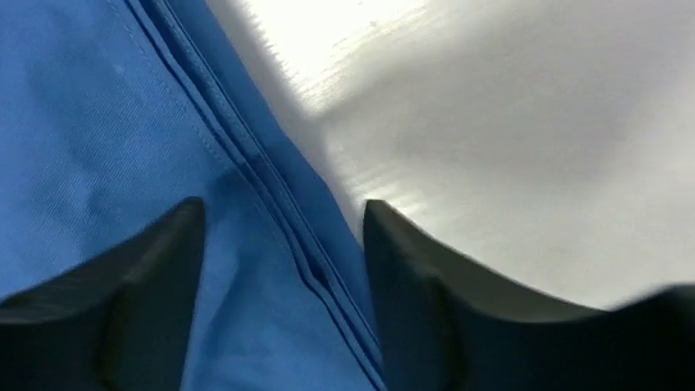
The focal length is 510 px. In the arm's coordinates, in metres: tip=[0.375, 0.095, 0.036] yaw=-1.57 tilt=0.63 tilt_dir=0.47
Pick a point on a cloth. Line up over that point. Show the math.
Cloth: at (58, 103)
Where the gripper would land: (282, 192)
Offset right in the image: about -0.067 m
Offset up in the image: about 0.027 m
Image right, in the arm's axes = (cos(yaw), sin(yaw)) = (cos(-1.57), sin(-1.57)) = (0.001, -1.000)
Image up, in the arm's axes = (-sin(yaw), cos(yaw)) = (1.000, 0.001)
Move = offset right * image right + offset up * image up = -0.067 * (0.001, -1.000) + 0.027 * (1.000, 0.001) = (0.027, 0.067) m
New position = tip + move = (0.375, 0.095) + (0.027, 0.067) = (0.402, 0.162) m
Distance to move = sqrt(0.027^2 + 0.067^2) = 0.072 m
Lined up before the move (within 0.02 m)? 0.072 >= 0.02, so no
